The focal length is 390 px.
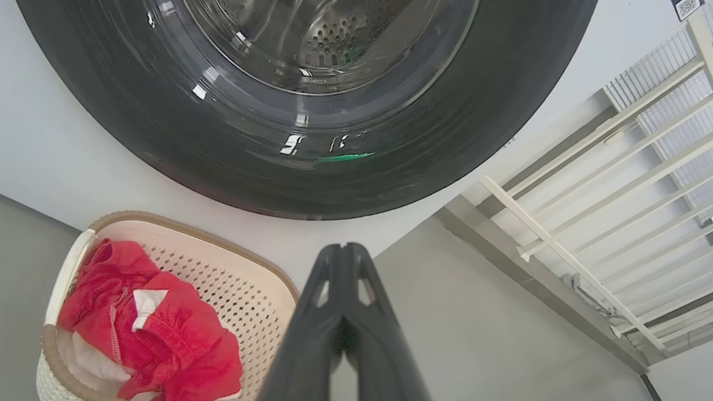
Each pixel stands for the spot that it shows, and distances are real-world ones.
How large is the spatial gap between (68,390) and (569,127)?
62.80 inches

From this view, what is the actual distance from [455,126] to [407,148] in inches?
2.01

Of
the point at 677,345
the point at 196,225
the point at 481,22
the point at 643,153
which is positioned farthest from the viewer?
the point at 677,345

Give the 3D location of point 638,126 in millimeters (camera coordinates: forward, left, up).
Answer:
(1446, -1037, 274)

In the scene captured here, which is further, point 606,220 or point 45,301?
point 606,220

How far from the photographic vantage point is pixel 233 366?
0.438m

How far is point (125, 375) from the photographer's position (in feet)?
1.215

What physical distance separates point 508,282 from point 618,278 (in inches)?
30.40

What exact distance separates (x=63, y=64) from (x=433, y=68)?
0.326 m

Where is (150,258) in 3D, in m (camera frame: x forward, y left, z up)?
(0.472, 0.254, -0.072)

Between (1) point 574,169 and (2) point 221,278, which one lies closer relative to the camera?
(2) point 221,278

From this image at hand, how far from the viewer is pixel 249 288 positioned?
53.7cm

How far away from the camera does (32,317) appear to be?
0.401 meters

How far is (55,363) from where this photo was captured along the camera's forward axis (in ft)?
0.976

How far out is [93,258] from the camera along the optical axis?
1.273ft

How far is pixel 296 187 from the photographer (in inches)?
16.06

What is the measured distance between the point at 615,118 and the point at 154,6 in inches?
61.26

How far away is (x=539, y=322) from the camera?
160.2 cm

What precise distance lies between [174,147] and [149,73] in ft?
0.236

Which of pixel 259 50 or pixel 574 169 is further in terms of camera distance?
pixel 574 169

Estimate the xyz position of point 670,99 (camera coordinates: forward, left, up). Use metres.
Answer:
(1.374, -1.105, 0.357)

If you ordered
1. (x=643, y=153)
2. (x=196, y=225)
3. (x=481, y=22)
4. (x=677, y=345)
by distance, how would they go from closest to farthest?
(x=481, y=22)
(x=196, y=225)
(x=643, y=153)
(x=677, y=345)

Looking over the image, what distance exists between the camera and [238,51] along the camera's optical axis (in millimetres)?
384
